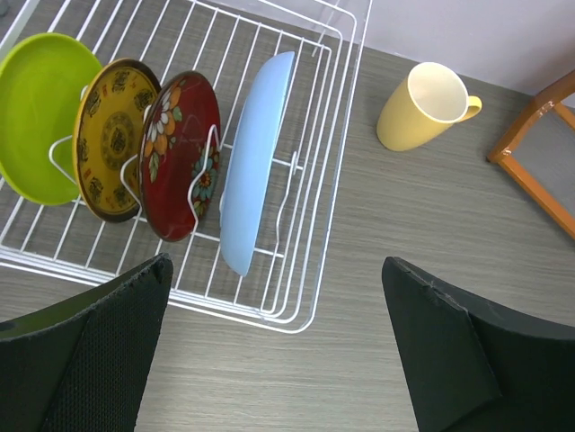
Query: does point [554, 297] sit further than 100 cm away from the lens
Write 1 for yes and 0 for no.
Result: 0
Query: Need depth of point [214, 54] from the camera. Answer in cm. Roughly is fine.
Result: 46 cm
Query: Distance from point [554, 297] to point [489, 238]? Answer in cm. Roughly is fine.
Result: 13 cm
